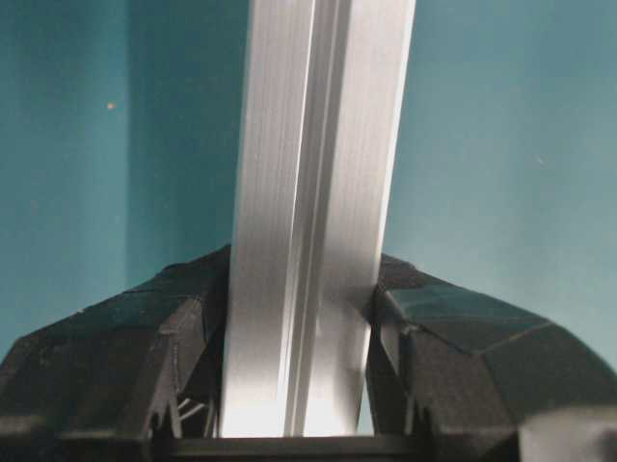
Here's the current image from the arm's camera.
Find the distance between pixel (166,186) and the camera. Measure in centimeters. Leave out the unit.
23.3
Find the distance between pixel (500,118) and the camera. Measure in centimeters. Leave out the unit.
22.7
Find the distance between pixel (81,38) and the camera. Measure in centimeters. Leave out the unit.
21.8
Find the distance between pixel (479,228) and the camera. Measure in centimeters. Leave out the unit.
23.9
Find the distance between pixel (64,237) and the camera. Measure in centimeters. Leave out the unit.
23.7
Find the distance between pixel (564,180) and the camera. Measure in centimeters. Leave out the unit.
23.4
